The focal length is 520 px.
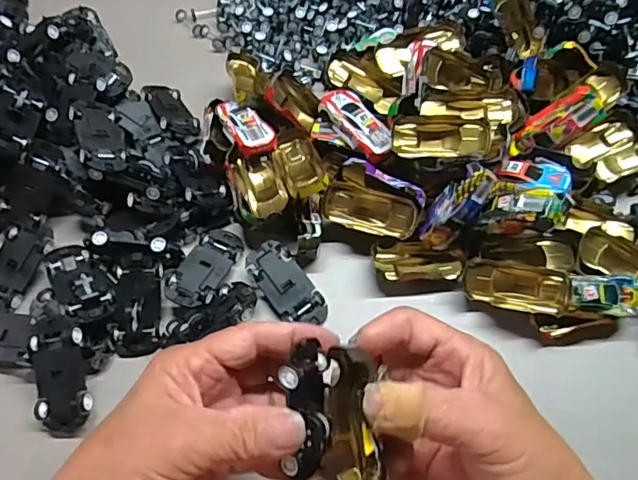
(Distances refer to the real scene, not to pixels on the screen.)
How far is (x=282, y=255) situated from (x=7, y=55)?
0.243 meters

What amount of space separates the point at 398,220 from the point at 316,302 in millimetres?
78

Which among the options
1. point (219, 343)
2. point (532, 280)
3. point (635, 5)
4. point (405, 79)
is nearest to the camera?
point (219, 343)

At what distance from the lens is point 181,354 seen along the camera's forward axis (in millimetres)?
254

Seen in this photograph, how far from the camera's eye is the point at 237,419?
23.4cm

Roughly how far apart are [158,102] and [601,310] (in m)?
0.353

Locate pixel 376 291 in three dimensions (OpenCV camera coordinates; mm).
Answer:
(39, 35, 361)

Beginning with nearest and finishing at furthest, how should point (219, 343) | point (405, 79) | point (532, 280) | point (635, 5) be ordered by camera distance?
point (219, 343)
point (532, 280)
point (405, 79)
point (635, 5)

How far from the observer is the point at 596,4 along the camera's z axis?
40.3cm

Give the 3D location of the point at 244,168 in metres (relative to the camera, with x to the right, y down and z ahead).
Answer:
(-0.053, -0.051, 0.375)

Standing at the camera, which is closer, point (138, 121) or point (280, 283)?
point (280, 283)

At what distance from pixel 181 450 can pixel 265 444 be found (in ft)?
0.115

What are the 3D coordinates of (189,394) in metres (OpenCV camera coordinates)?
(-0.059, 0.071, 0.246)

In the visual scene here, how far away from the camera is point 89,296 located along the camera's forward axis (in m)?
0.321

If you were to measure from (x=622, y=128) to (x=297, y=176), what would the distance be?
23.5 cm

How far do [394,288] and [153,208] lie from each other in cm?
17.1

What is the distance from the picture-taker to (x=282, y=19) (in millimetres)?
453

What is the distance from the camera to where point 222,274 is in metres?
0.354

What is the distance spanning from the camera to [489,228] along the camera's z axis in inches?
13.54

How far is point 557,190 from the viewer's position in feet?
1.097

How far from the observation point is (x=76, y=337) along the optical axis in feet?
1.016

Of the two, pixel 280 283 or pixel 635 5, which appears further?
pixel 635 5

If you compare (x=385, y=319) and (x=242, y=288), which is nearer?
(x=385, y=319)
